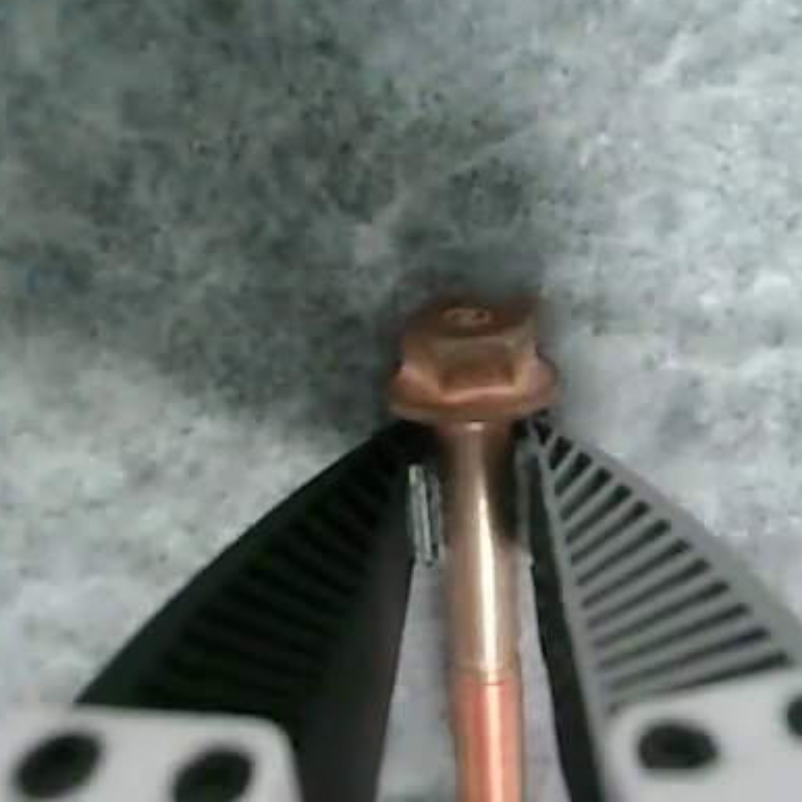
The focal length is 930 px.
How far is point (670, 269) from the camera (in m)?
0.11
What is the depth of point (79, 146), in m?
0.11
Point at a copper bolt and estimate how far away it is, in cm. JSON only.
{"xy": [470, 377], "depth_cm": 10.4}
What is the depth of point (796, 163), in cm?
11.0
